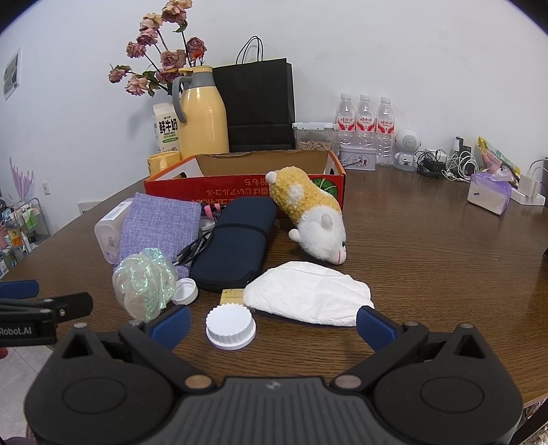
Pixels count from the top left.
What depth would a depth sensor at the camera report for the spot at x=270, y=287?
0.220 meters

Identify whichever of the spot at x=334, y=332 and the spot at x=257, y=144 lies farther from the camera.
the spot at x=257, y=144

Camera-to-spot at x=288, y=337 range?
0.197 meters

What depth would a depth sensor at the camera report for the spot at x=255, y=80?
0.625 meters

From the camera's point of view, is the spot at x=112, y=185 more than 2 meters away? Return a boolean.
false

What's the distance to the spot at x=84, y=126 from the camera position?
0.895 meters

